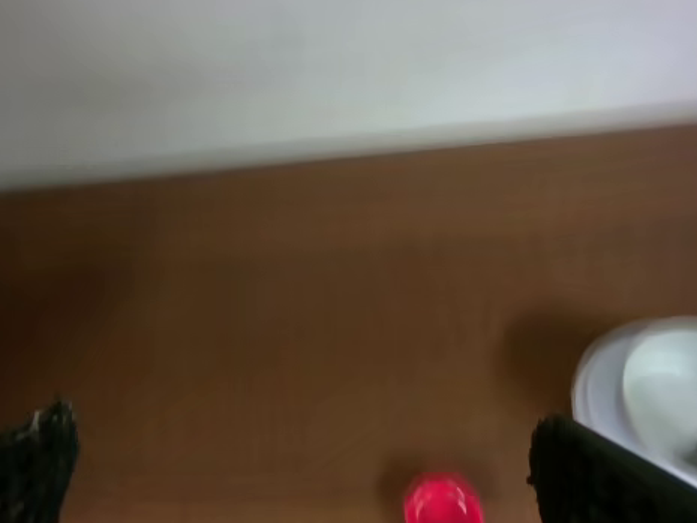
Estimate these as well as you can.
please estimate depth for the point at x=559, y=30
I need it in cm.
Roughly 53.0 centimetres from the viewpoint.

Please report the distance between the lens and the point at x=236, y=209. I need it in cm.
It's 60.6 centimetres away.

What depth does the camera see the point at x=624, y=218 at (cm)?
Depth: 56.7 centimetres.

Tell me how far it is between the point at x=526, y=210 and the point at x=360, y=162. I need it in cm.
It's about 21.1 centimetres.

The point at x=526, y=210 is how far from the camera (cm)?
58.0 centimetres, roughly.

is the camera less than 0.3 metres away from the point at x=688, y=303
Nope.

